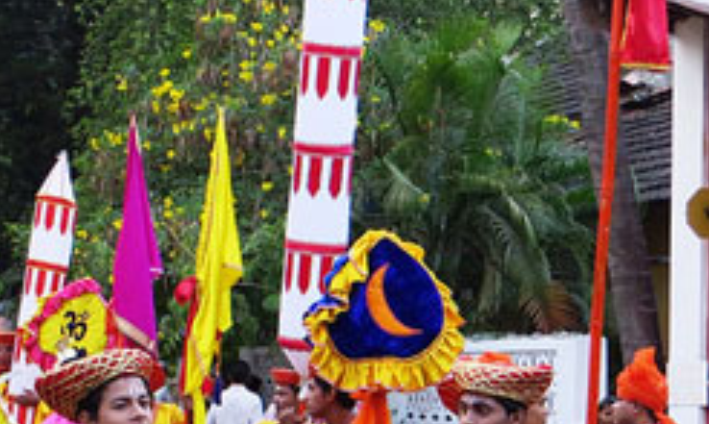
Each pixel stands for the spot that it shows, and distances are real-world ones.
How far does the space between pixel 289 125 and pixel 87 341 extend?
8912 millimetres

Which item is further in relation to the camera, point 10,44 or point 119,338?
point 10,44

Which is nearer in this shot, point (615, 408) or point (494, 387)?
point (494, 387)

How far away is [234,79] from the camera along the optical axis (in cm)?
1895

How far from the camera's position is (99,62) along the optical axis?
78.2 feet

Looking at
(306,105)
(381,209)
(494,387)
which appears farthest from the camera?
(381,209)

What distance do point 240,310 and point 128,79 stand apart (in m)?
4.78

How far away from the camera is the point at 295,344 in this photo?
9100 millimetres

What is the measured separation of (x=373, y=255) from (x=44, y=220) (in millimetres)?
6961

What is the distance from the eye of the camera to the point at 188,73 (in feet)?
65.0

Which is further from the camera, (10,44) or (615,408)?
(10,44)

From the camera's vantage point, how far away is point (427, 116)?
17645mm

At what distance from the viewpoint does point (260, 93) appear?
61.4 ft

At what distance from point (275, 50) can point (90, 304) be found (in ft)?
29.8

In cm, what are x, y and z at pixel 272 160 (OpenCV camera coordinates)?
(-86, -54, 1867)

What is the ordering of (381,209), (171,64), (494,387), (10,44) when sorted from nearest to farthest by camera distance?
(494,387) → (381,209) → (171,64) → (10,44)

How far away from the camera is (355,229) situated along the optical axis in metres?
18.7

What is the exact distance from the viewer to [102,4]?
25438 millimetres

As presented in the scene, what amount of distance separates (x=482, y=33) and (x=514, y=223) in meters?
2.36

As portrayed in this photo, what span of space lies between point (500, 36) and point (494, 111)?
2.73 feet

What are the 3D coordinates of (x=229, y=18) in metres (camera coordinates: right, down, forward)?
(-1.34, -2.06, 19.12)

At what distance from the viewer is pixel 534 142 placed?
17.8 meters

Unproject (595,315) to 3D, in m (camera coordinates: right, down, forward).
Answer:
(0.82, 0.35, 6.15)
